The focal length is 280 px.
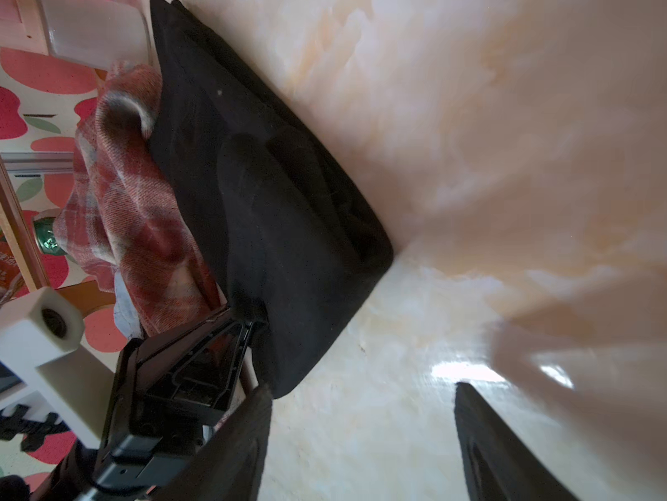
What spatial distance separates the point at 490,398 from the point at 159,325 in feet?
0.99

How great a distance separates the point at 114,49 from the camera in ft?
1.00

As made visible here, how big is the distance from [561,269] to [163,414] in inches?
8.89

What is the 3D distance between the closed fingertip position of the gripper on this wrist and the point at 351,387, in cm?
7.4

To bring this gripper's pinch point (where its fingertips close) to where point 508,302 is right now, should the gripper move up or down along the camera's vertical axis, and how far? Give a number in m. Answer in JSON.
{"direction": "up", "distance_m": 0.032}

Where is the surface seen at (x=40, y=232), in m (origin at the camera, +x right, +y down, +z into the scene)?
(-0.419, -0.025, 0.443)

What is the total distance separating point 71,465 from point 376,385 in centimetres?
19.4

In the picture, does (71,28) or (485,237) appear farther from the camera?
(71,28)

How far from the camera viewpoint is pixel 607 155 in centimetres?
6.4

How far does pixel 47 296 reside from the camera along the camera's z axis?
0.554 ft

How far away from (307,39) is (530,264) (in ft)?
0.44

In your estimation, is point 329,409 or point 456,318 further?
point 329,409

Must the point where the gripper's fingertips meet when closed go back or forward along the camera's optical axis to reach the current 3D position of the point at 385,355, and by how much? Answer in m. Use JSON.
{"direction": "forward", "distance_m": 0.042}

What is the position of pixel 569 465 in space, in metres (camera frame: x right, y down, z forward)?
(0.076, 0.064, 0.085)

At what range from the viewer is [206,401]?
202mm

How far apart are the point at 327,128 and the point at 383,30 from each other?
0.149ft

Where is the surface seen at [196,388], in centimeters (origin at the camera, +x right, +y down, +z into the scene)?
(-9.2, 8.7, 20.2)

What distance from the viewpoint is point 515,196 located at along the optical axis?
0.267 ft

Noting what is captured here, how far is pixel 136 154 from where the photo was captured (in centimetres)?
27.1

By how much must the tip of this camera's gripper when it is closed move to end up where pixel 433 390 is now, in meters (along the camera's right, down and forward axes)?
(0.035, 0.009, 0.024)

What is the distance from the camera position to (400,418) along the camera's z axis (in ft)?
0.46

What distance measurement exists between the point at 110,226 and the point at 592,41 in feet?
1.25

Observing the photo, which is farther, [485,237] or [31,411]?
[31,411]

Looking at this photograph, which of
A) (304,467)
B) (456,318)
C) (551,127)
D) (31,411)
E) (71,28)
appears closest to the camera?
(551,127)

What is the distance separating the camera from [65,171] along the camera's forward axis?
0.76 m

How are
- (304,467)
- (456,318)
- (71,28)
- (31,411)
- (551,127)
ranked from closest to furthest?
1. (551,127)
2. (456,318)
3. (31,411)
4. (304,467)
5. (71,28)

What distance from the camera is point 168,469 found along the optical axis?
18.6 centimetres
